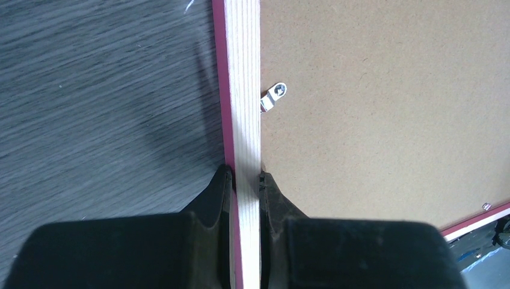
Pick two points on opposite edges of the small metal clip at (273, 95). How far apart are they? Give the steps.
Real size: about 1.8 cm
Opposite edges: (261, 108), (284, 84)
Apparent size = sqrt((284 - 261)^2 + (108 - 84)^2) = 33 px
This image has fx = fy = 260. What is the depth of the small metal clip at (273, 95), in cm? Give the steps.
Distance from the camera = focal length * real size / apparent size = 260 * 1.8 / 33 = 14.2 cm
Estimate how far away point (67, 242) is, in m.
0.032
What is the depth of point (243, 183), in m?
0.149
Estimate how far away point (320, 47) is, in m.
0.139
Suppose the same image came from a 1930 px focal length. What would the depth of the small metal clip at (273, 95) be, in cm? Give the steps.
Distance from the camera = focal length * real size / apparent size = 1930 * 1.8 / 33 = 105.3 cm
